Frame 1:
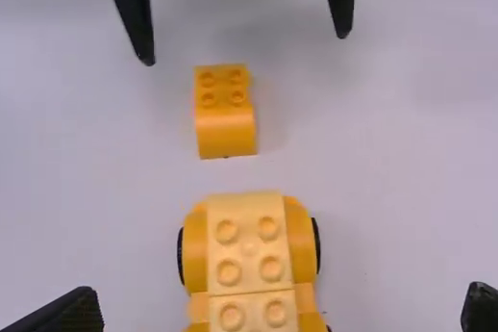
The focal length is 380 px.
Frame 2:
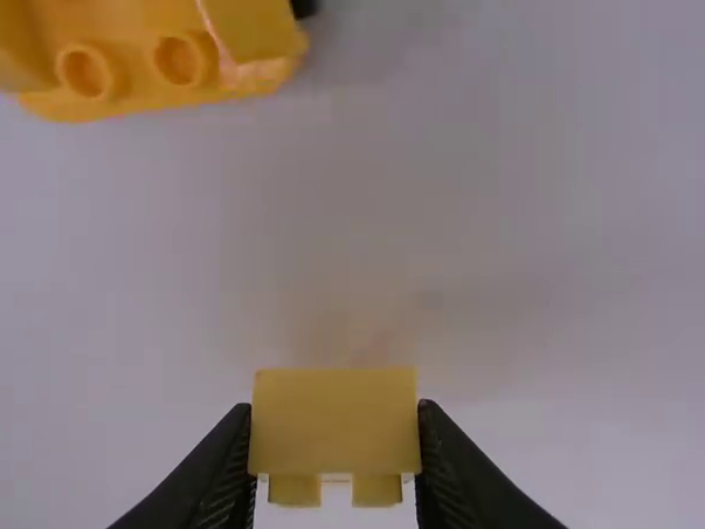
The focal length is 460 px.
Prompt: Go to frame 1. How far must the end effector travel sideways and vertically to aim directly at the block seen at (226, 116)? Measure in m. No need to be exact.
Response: Needs 0.03m left and 0.01m up to point at the block seen at (226, 116).

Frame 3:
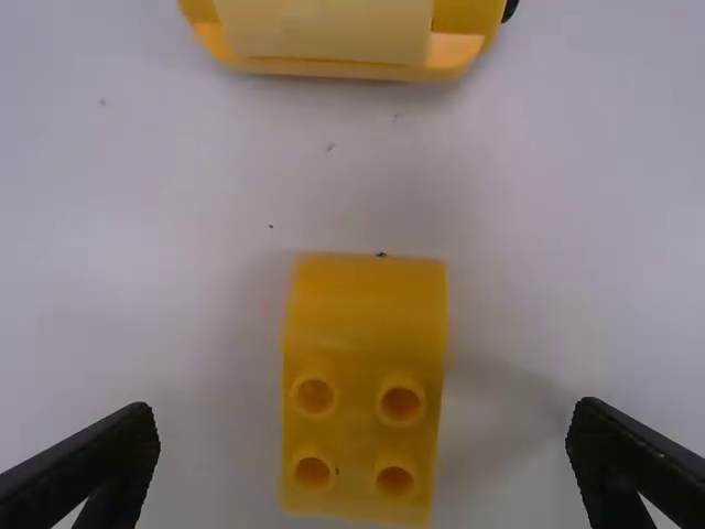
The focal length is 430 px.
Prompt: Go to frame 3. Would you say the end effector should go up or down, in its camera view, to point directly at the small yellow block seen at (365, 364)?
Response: Up, toward the small yellow block seen at (365, 364).

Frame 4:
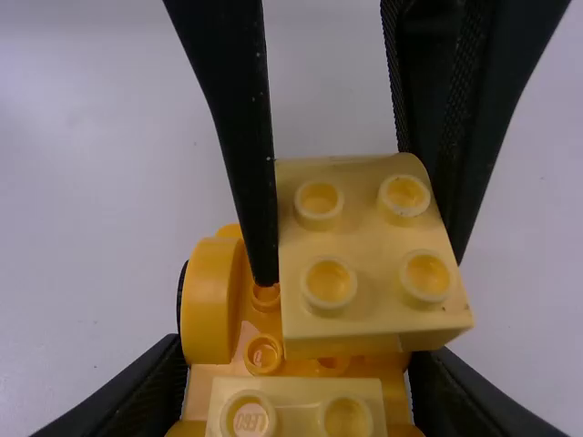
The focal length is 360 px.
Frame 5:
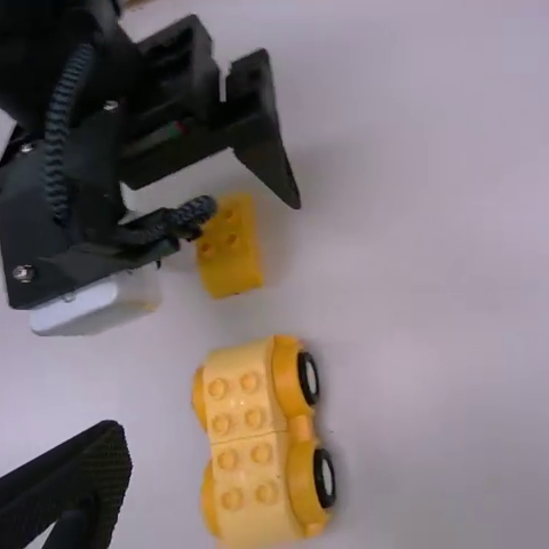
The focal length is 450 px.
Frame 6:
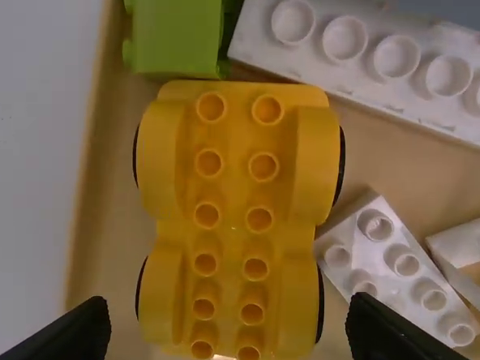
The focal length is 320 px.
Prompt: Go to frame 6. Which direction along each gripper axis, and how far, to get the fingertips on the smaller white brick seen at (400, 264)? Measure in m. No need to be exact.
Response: To get to the smaller white brick seen at (400, 264): 0.06m right, 0.00m up and 0.02m forward.

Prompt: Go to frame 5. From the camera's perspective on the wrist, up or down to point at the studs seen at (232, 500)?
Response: Down.

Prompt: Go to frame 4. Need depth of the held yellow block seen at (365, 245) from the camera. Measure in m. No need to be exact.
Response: The camera is 0.07m from the held yellow block seen at (365, 245).

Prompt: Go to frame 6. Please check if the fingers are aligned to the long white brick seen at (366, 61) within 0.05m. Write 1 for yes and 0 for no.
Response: 0

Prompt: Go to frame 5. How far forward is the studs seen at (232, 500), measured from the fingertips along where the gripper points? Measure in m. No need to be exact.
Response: Roughly 0.06m.

